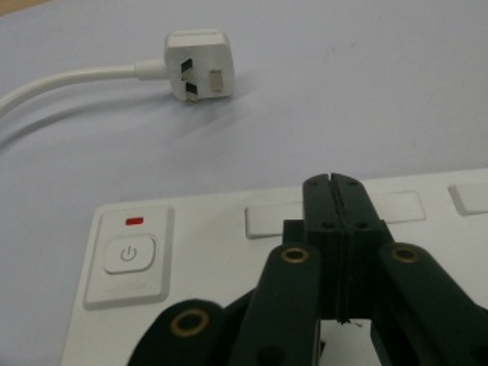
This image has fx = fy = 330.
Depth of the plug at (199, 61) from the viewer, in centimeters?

18.1 cm, roughly.

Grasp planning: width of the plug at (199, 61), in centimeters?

About 3.6 cm.

